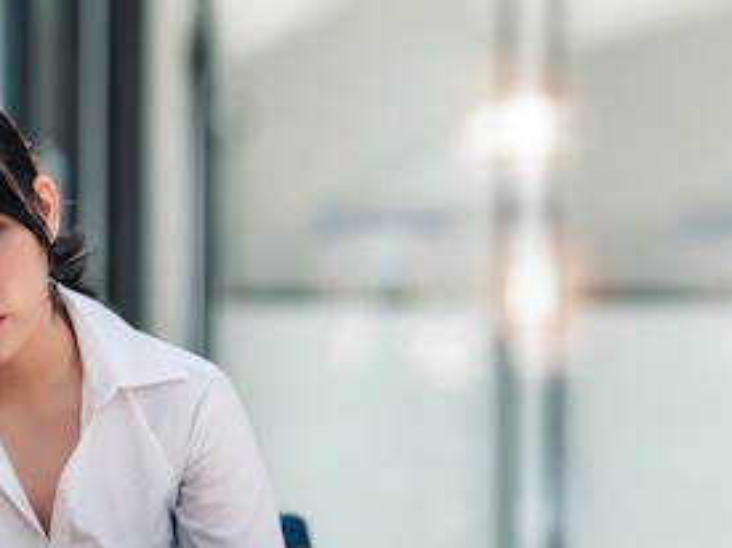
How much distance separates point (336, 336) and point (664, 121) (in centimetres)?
113

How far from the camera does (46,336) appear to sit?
277cm

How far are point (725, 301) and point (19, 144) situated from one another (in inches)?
204

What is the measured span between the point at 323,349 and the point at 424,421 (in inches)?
14.2

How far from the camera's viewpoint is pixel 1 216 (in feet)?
8.55

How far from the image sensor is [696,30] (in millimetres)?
7678

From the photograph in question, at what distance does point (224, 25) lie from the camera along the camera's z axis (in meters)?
7.76

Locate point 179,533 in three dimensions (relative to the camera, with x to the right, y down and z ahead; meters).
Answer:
(-0.19, 0.27, 2.79)

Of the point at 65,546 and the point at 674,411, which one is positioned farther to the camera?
the point at 674,411

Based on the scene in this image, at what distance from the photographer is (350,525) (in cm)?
772

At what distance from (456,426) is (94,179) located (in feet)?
5.16

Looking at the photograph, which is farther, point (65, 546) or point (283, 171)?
point (283, 171)

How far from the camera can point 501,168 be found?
7756mm

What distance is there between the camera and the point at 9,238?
2625 mm

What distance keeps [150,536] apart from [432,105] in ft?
16.6

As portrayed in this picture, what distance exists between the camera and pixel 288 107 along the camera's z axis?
25.4ft

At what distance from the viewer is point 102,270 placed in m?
6.67

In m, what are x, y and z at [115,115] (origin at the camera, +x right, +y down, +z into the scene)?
(-0.68, -0.43, 7.26)

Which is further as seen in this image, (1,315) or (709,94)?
(709,94)

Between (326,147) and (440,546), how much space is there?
1202 millimetres

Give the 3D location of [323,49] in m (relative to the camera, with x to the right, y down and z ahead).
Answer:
(-0.12, -0.65, 7.73)
